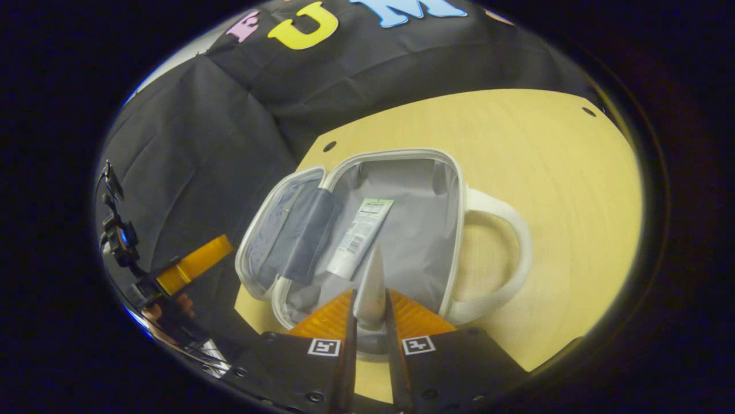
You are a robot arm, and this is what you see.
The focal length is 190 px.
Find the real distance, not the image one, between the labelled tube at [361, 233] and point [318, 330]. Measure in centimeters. The distance is about 22.3 centimetres.
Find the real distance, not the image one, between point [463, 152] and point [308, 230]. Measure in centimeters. The distance is about 32.7 centimetres.
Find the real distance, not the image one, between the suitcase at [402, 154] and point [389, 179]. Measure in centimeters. The distance is about 6.5 centimetres.
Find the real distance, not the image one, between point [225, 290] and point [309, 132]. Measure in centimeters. The distance is about 131.0 centimetres.
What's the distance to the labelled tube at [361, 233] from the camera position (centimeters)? 29.8 centimetres.
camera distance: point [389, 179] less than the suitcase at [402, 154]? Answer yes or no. No.
